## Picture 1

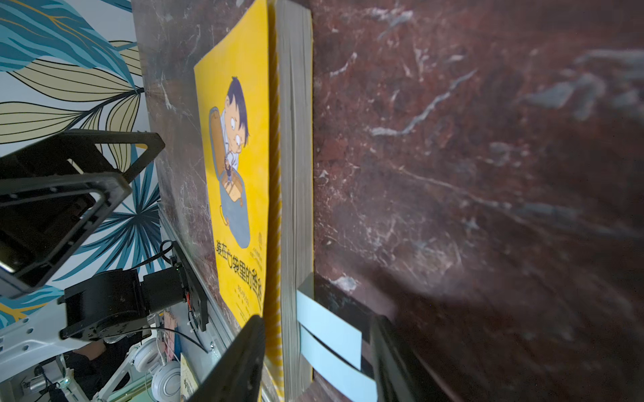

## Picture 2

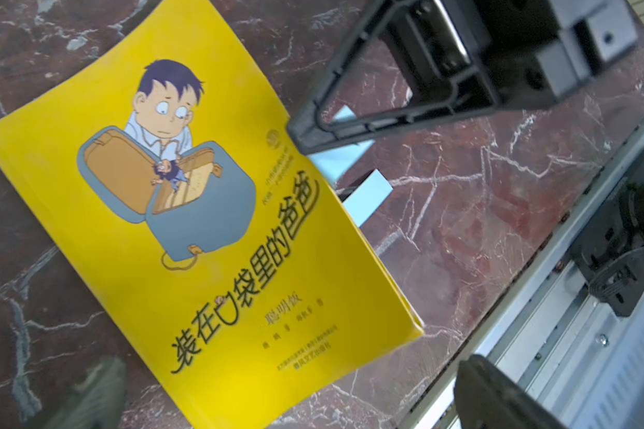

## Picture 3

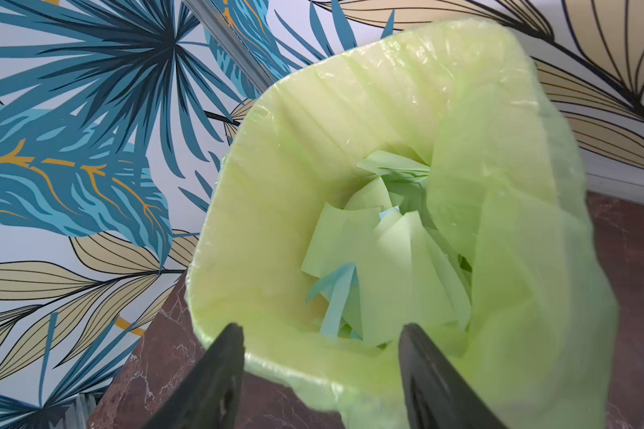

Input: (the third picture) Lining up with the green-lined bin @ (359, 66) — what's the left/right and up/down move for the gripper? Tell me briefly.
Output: 3.0 cm right and 6.4 cm up in the tool frame.
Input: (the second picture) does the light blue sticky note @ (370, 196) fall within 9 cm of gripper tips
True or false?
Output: False.
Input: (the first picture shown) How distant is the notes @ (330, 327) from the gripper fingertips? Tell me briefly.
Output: Close to 2.5 cm.
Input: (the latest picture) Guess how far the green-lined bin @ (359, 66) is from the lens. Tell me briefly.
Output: Around 22.5 cm.
